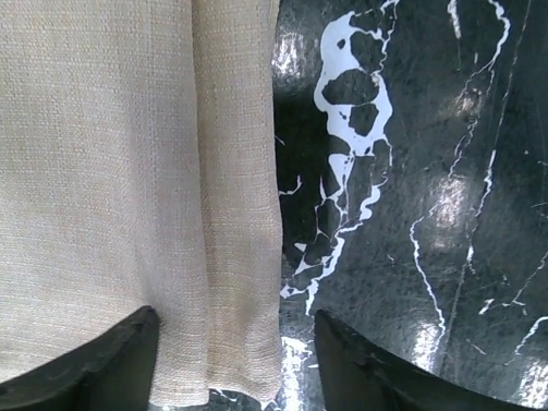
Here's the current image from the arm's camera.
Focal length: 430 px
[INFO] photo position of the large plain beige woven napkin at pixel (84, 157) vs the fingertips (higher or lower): higher
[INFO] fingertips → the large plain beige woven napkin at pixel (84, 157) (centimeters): 7.4
